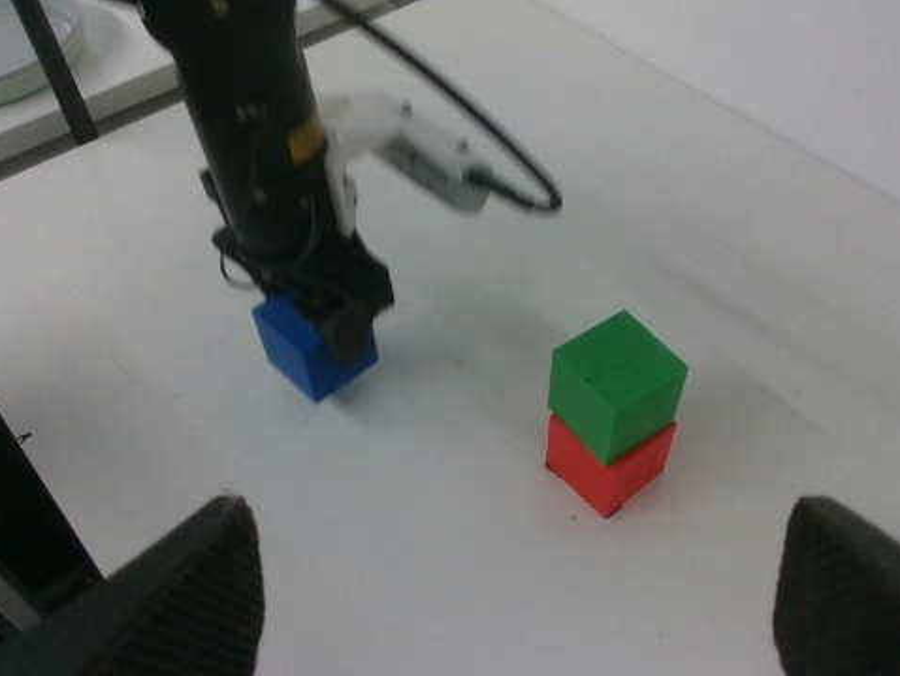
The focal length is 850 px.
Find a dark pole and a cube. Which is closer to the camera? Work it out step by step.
Dark pole: at (46, 55), depth ≈ 65.1 cm
Cube: at (618, 375), depth ≈ 41.6 cm
Compare the depths: 41.6 < 65.1
Closer: cube
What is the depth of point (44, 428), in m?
0.523
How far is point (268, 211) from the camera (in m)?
0.390
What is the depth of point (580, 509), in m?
0.486
